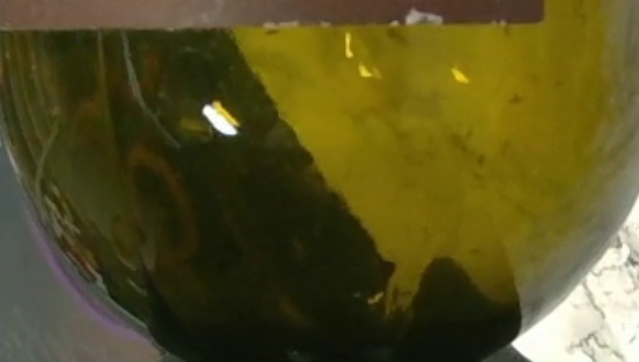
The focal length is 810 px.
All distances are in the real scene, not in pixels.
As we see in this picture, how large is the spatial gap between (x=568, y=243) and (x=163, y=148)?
0.124 ft

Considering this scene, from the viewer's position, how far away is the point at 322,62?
0.06 m

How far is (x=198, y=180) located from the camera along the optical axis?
6.7 cm

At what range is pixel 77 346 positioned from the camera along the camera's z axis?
452 millimetres

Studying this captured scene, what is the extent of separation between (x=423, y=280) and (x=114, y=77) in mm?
31

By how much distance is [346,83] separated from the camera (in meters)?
0.06

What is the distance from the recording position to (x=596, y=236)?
3.06 inches

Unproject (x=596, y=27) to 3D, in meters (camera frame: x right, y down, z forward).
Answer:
(0.023, -0.013, 0.067)

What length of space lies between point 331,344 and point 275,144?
0.02m

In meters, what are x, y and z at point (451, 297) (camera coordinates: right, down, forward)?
(0.012, 0.011, 0.073)

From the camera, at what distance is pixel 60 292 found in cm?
46.1

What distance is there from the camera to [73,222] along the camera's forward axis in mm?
76

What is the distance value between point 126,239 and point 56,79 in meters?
0.01

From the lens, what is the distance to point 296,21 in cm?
6.1

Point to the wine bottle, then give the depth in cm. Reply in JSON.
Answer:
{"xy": [339, 27], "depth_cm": 6.1}
